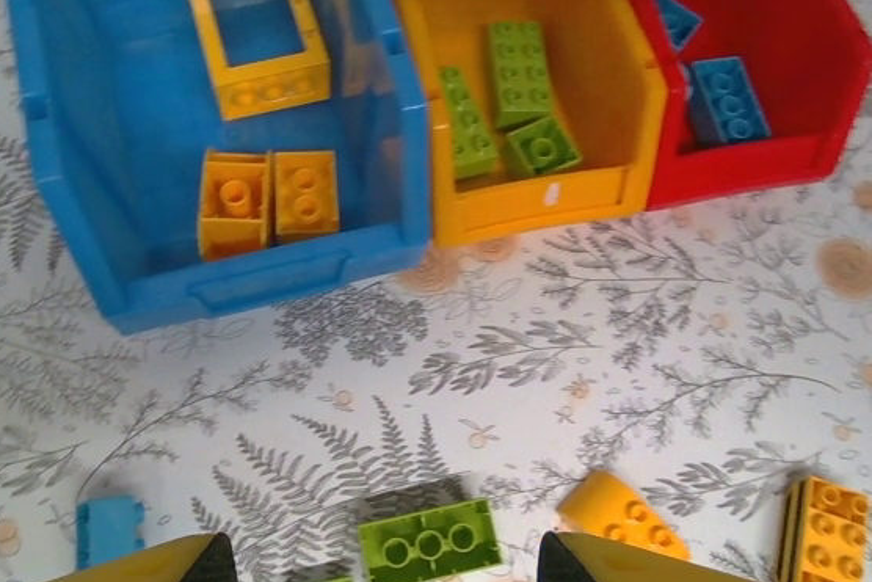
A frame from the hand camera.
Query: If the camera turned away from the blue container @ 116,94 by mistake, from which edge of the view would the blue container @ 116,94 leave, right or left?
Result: Left.
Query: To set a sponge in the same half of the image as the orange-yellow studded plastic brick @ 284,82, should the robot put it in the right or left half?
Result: Left.
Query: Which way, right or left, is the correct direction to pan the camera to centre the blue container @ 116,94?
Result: Left.
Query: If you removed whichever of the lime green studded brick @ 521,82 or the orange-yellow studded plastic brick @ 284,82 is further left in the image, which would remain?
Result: The lime green studded brick.
